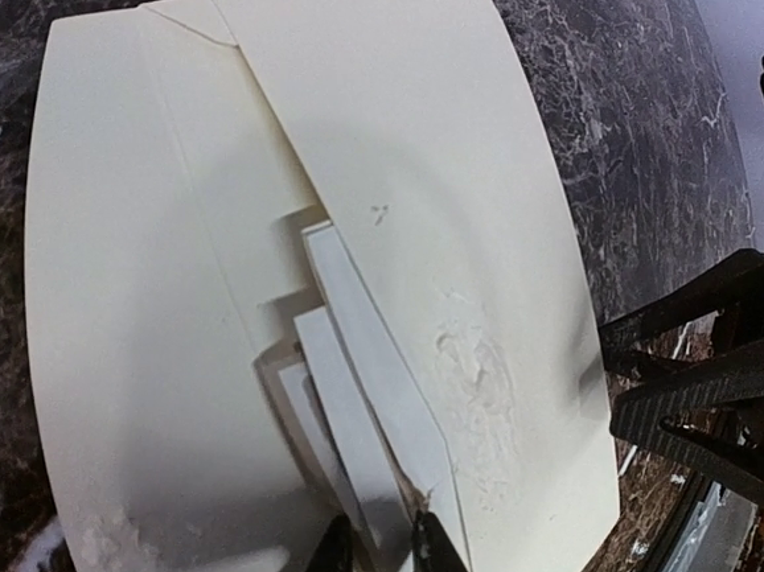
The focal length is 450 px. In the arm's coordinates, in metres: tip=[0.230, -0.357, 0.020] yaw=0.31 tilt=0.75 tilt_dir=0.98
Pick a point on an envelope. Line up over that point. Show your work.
Envelope: pixel (210, 124)
Where the gripper would land: (383, 531)
Error right in the picture ≈ -0.035 m
Error up in the picture ≈ 0.086 m
Picture right, in the arm's axes = (cos(yaw), sin(yaw)) = (cos(0.31), sin(0.31)) = (0.952, 0.305)
Picture up, in the arm's axes = (-sin(yaw), cos(yaw)) = (-0.305, 0.952)
Move = error right × picture right + error up × picture up = -0.035 × (0.952, 0.305) + 0.086 × (-0.305, 0.952) = (-0.060, 0.071) m
Target = tip + move = (0.230, -0.357) + (-0.060, 0.071) = (0.170, -0.286) m
Distance to move = √((-0.060)² + 0.071²) = 0.093 m
Lined up already (within 0.02 m)? 0.093 ≥ 0.02, so no
